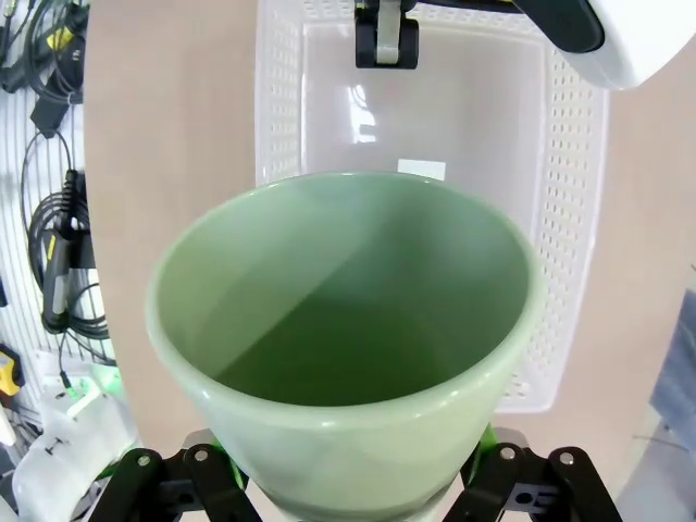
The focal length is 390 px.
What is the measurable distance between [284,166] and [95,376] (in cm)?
53.8

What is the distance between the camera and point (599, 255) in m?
0.291

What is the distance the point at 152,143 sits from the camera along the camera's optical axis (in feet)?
0.968

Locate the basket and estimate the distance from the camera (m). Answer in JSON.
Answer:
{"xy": [568, 163], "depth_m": 0.262}

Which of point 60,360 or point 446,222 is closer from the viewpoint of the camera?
point 446,222

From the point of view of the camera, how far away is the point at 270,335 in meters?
0.141

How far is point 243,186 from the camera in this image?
302 mm

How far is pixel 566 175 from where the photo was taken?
0.861 ft

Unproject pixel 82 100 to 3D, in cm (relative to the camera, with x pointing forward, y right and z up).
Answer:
(40.1, -35.5, 23.0)

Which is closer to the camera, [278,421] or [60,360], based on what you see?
[278,421]

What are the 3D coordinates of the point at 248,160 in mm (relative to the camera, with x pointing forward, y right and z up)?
(295, -80, 89)

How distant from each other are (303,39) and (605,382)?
0.415m

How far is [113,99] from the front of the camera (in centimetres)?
28.4

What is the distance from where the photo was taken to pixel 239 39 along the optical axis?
26.3 centimetres

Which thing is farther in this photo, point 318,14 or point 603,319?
point 603,319

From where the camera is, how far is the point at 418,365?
0.152 m

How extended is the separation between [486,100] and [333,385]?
23.0cm

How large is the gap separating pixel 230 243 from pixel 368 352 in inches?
2.84
